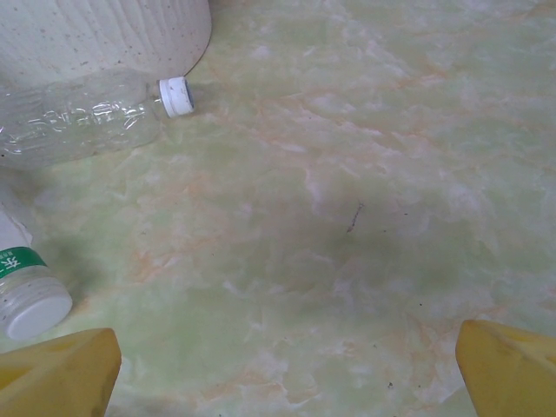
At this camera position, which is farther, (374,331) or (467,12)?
(467,12)

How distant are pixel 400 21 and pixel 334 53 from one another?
0.283 ft

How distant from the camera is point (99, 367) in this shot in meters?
0.085

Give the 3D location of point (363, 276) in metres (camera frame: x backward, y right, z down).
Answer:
(-0.241, 0.059, 0.048)

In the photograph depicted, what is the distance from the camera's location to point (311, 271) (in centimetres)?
24.5

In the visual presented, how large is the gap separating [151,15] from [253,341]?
26.7 cm

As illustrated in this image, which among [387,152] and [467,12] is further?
[467,12]

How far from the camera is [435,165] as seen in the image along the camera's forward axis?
0.911 feet

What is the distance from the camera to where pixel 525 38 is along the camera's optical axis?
0.337 metres

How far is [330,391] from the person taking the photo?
21.0cm

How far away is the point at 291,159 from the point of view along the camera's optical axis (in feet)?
0.950

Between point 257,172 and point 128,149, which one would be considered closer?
point 257,172

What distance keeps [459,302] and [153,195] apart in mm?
246

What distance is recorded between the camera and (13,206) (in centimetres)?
25.6

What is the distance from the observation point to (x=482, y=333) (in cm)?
8.1

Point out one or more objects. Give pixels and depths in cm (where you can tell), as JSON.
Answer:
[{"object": "white-capped clear bottle", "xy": [87, 117]}, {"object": "green-labelled bottle", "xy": [26, 300], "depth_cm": 20.6}]

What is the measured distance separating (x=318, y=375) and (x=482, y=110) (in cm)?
26.4

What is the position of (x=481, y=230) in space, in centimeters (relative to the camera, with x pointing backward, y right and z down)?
(-25.0, 15.0, 1.6)
